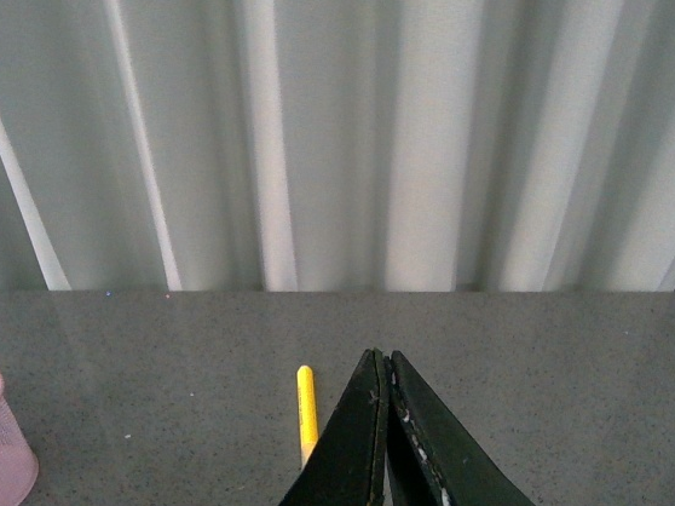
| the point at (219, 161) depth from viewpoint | 587 millimetres |
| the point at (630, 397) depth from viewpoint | 475 millimetres |
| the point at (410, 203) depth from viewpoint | 585 millimetres |
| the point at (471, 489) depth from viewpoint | 62 millimetres |
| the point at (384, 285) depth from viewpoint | 673 millimetres |
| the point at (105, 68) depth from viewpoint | 542 millimetres |
